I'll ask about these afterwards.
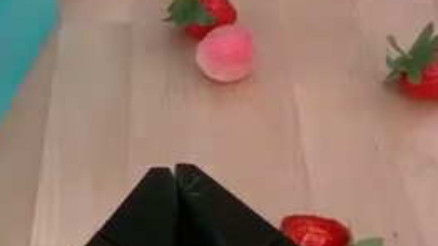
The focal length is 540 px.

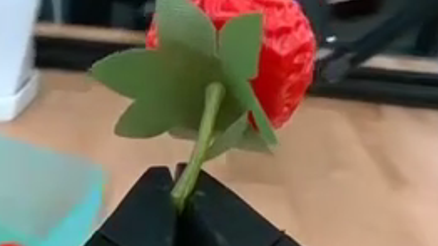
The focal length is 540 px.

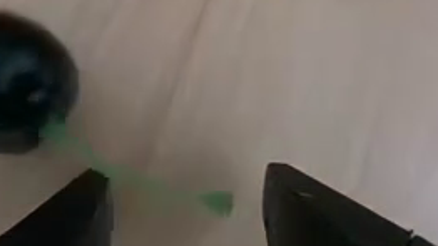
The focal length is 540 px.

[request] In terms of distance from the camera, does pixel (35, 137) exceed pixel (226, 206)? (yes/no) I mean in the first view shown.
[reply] Yes.
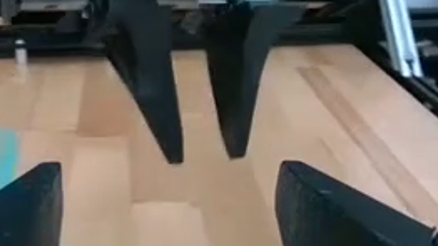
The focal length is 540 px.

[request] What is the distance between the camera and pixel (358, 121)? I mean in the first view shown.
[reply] 0.313 m.
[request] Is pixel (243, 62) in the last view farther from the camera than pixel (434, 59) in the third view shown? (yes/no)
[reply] Yes.
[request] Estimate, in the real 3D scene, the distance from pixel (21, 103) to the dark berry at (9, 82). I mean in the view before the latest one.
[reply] 0.004 m.
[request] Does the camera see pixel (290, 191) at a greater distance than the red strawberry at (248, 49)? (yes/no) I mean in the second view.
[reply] Yes.
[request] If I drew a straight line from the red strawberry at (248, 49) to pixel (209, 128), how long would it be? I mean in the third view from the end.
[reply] 0.017 m.
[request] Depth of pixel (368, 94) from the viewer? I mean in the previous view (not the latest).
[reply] 0.127 m.
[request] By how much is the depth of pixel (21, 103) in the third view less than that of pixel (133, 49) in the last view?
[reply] 0.166 m.
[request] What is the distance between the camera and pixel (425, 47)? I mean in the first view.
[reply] 0.310 m.
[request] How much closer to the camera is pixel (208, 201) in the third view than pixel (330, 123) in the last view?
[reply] 0.411 m.
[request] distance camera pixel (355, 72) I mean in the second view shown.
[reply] 0.702 m.
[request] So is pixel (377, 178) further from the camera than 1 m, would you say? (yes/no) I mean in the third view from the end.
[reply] No.
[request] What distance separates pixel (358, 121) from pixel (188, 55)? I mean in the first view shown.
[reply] 0.103 m.
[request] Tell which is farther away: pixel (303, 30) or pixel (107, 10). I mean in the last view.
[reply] Pixel (303, 30).
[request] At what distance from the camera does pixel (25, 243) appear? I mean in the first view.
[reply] 0.262 m.
